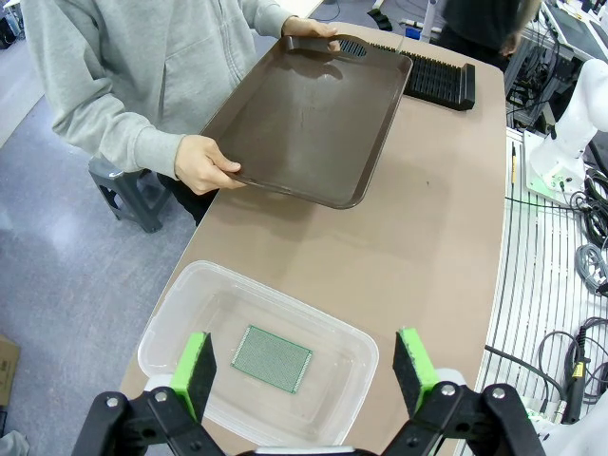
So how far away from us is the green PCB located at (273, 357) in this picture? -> 545 millimeters.
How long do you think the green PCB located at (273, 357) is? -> 118 millimeters.
